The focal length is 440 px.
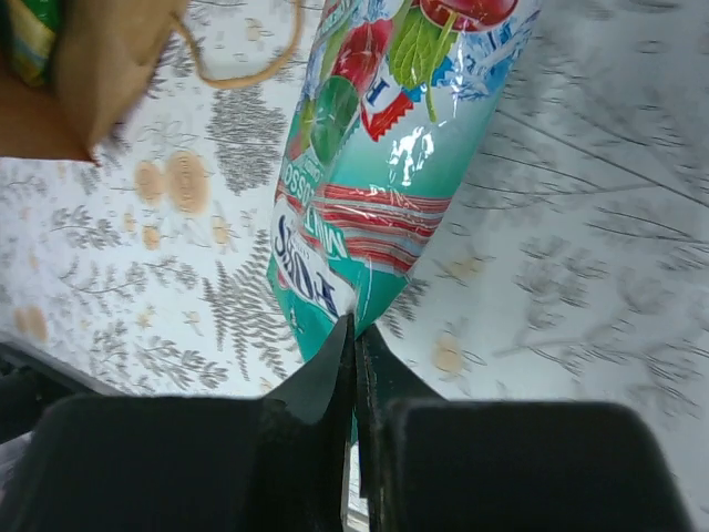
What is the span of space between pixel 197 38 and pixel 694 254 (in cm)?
26.3

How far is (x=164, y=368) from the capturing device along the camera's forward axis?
0.33 m

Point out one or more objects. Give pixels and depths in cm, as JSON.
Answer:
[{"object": "green packet", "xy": [28, 28], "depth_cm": 28.4}]

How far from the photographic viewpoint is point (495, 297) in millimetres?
183

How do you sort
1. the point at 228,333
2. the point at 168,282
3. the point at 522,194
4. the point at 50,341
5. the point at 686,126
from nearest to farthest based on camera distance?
the point at 686,126, the point at 522,194, the point at 228,333, the point at 168,282, the point at 50,341

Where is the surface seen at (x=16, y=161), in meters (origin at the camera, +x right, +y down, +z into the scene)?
(-0.315, -0.101, 0.394)

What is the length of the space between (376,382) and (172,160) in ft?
0.81

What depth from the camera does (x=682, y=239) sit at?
14.5 cm

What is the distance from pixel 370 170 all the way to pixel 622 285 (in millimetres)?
108

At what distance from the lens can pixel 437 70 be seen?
100 mm

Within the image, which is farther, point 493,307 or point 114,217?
point 114,217

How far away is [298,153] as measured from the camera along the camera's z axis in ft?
0.59

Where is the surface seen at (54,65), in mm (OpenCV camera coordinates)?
(-222, -150, 314)

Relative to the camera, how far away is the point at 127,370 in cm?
35.7

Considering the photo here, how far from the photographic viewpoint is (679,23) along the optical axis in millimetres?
136

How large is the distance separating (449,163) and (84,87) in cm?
30.9

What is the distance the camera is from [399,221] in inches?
4.54

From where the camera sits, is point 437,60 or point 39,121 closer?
point 437,60
